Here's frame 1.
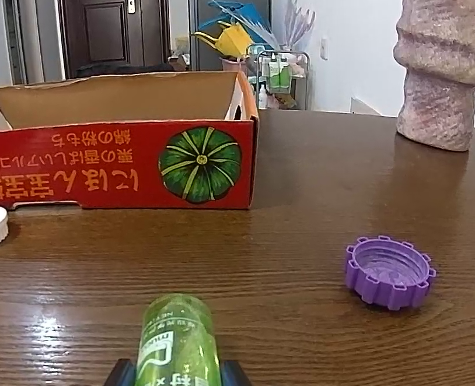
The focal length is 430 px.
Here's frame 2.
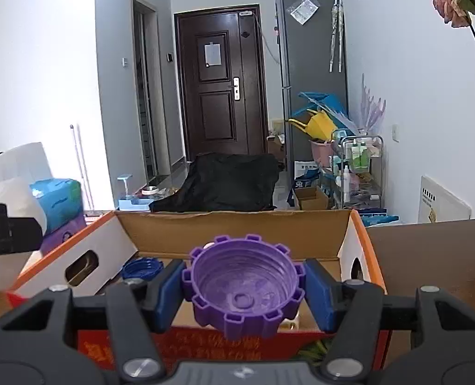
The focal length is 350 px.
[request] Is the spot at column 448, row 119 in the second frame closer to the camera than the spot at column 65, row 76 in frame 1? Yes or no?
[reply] Yes.
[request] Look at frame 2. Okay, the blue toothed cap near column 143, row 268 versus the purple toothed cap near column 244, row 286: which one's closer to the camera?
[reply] The purple toothed cap.
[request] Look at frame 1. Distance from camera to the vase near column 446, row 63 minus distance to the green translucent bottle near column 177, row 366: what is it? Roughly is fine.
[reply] Around 14 inches.
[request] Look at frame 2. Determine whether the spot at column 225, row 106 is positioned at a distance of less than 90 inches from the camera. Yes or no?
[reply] No.
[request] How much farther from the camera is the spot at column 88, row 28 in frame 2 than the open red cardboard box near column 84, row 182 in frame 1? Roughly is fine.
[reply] 80 inches.
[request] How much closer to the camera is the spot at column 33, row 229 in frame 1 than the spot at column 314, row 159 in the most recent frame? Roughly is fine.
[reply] 97 inches.
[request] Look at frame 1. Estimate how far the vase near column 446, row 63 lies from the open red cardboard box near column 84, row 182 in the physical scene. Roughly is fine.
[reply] Around 17 inches.
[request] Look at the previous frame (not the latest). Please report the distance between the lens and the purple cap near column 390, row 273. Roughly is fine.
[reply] Around 9 inches.
